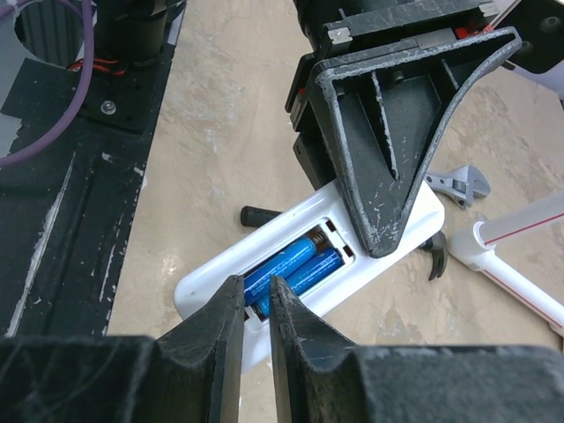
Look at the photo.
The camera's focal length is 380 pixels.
sensor-to-spot at pixel (308, 377) distance ... 4.4 centimetres
farther target (the spot at pixel (241, 121), the spot at pixel (221, 234)) ... the spot at pixel (241, 121)
the spot at pixel (298, 337) depth (from camera) ... 8.2 centimetres
the spot at pixel (174, 60) distance from the spot at pixel (241, 121) ... 9.9 centimetres
depth to the spot at pixel (174, 60) ... 41.3 centimetres
the spot at pixel (382, 285) depth value ... 40.4 centimetres
the spot at pixel (382, 285) to the spot at pixel (308, 377) dist ... 37.7 centimetres
